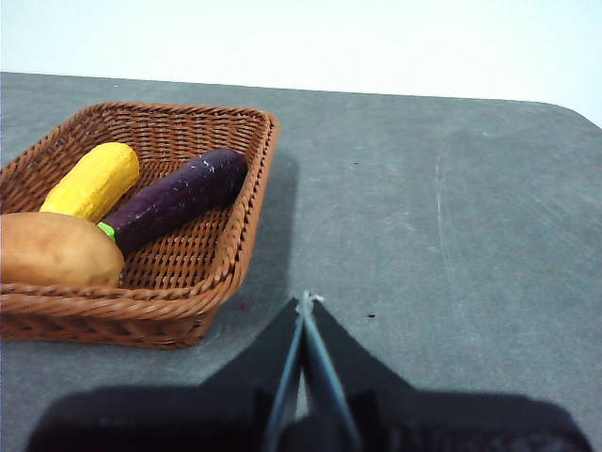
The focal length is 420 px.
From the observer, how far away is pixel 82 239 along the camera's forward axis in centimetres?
24.2

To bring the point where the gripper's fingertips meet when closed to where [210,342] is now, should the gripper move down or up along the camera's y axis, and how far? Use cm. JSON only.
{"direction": "down", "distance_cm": 4.8}

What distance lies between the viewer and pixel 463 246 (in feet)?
1.206

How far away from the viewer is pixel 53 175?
35.5cm

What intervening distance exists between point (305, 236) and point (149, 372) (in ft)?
0.550

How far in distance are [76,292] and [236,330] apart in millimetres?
101

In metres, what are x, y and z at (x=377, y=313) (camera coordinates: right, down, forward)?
(0.048, 0.062, 0.297)

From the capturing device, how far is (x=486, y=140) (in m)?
0.568

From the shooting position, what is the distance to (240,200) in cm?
29.8

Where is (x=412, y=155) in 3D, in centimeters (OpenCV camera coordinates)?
(12.7, -8.4, 51.7)

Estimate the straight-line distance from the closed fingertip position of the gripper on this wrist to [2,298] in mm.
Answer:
160

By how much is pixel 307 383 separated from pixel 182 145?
36.9cm

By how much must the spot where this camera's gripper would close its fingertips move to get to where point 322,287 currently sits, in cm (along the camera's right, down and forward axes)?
(1.0, 2.1, 18.1)

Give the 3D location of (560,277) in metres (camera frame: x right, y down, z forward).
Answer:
(0.200, 0.042, 0.339)

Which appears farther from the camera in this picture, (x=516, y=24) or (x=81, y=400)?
(x=516, y=24)

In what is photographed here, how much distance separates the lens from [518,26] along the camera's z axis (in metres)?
0.656

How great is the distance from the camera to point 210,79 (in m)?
0.722

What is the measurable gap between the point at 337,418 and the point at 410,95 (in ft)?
2.348

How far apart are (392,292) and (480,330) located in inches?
2.50

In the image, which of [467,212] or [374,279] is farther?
[467,212]

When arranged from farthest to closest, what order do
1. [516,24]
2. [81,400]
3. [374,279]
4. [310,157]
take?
[516,24]
[310,157]
[374,279]
[81,400]

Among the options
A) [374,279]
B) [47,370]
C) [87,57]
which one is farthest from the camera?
[87,57]

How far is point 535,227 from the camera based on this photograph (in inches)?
15.61

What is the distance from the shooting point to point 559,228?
0.397 meters

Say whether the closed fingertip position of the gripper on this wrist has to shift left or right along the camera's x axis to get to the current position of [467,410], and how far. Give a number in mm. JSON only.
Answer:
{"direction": "right", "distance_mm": 21}

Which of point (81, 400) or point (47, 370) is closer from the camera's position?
point (81, 400)

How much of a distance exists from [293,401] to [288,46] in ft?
2.203
